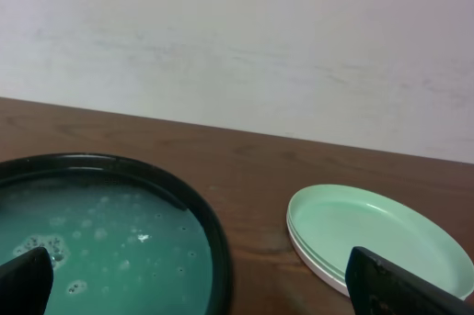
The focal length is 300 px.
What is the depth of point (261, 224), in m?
0.376
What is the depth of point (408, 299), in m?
0.068
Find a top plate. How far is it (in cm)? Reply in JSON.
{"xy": [342, 217], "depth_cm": 38.7}
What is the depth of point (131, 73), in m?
0.587
